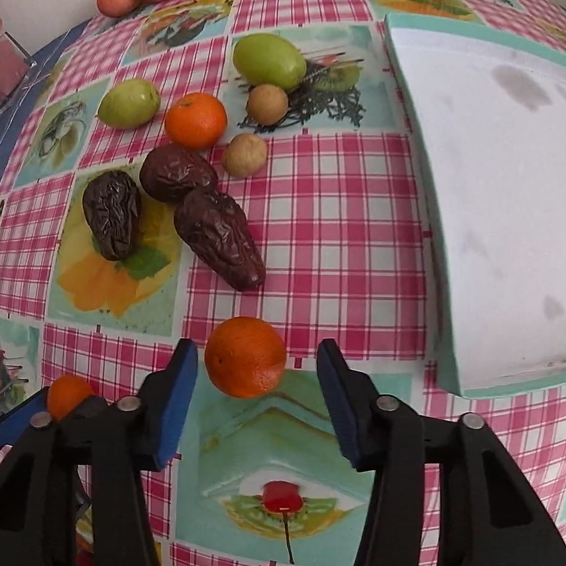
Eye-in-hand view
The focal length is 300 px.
Prompt: If a level laser beam moves upward across the image from its bottom, which of the dark wrinkled fruit at (210, 222) or the green fruit at (262, 57) does it cross first?
Response: The dark wrinkled fruit

Prompt: With y growing downward, would a filter keeping objects whose y is smaller than the y of the dark wrinkled fruit at (210, 222) keep the small brown round fruit at (268, 101)?
Response: Yes

